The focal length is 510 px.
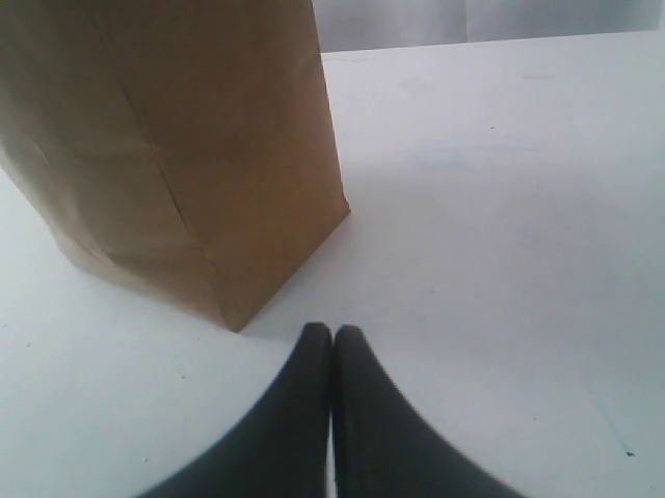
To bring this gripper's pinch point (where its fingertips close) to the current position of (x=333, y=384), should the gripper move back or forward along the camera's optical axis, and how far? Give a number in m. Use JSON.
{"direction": "back", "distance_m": 0.026}

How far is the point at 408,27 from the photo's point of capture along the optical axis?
2.463ft

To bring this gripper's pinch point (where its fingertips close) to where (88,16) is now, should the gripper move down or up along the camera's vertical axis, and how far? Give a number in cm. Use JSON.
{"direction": "up", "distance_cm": 12.0}

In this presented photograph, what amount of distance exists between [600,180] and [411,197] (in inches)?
5.73

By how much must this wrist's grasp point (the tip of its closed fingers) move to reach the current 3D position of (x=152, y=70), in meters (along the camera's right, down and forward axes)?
(-0.081, -0.104, 0.115)

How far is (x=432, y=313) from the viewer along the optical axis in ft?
1.089

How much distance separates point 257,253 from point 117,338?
122 millimetres

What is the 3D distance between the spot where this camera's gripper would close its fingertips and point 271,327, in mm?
233

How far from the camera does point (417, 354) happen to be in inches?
12.20

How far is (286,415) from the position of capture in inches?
3.07

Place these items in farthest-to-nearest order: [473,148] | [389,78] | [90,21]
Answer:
[389,78]
[473,148]
[90,21]

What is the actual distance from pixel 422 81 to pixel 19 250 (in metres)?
0.454

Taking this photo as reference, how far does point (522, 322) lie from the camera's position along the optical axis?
12.39 inches

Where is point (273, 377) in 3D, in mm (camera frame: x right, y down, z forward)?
(-35, 92, 315)

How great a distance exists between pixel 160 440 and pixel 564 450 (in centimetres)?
21.7

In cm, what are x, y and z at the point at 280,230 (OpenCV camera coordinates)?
(-3.5, 0.3, 34.7)

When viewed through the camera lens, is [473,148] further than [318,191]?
Yes

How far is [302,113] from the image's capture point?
0.324 meters

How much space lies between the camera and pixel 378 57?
0.678 m

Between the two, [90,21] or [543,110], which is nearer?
[90,21]

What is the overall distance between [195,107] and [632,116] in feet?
1.312

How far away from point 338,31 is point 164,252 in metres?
0.570

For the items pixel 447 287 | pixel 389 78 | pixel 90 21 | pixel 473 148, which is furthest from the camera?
pixel 389 78

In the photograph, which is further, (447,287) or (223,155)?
(447,287)

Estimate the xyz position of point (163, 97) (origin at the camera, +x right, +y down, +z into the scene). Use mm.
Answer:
(-79, -62, 244)

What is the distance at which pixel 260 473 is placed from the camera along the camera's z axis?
6.2 cm

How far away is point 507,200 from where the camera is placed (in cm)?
40.6
